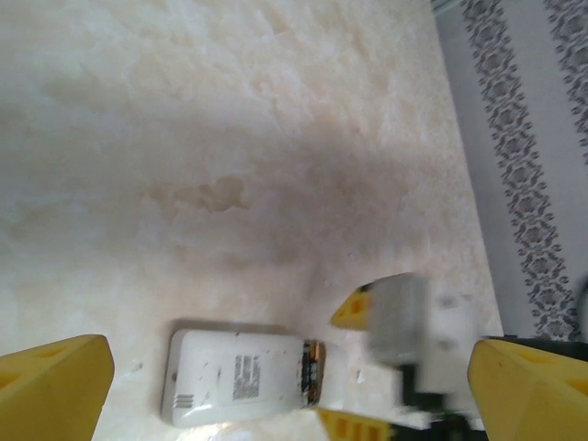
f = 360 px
Please give distance of the spot at pixel (212, 396) from the spot at pixel (90, 84).
A. 28.0 centimetres
B. 19.8 centimetres
C. 13.9 centimetres
D. 9.8 centimetres
Answer:
B.
farther from camera: the spot at pixel (285, 208) or the remote seen at (234, 378)?
A. the spot at pixel (285, 208)
B. the remote seen at (234, 378)
Answer:
A.
Am I right that the batteries seen at (312, 372) is closer to the camera than the spot at pixel (215, 337), or not?
A. No
B. Yes
Answer:
A.
What is the distance between the camera and the spot at pixel (212, 396)?
A. 21.0 centimetres
B. 12.0 centimetres
Answer:
A.
What's the range from the camera to the spot at pixel (441, 28)?
A. 79.6 centimetres
B. 44.8 centimetres
C. 25.3 centimetres
Answer:
A.
Say the depth of the spot at pixel (90, 84).
A. 12.7 centimetres
B. 7.6 centimetres
C. 35.4 centimetres
D. 21.2 centimetres
Answer:
D.
i need the depth for the spot at pixel (541, 163)
A. 31.4 centimetres
B. 67.7 centimetres
C. 146.1 centimetres
D. 315.3 centimetres
Answer:
B.
Estimate the distance from the camera to the spot at pixel (563, 106).
A. 326.9 centimetres
B. 191.0 centimetres
C. 65.2 centimetres
D. 111.6 centimetres
Answer:
C.
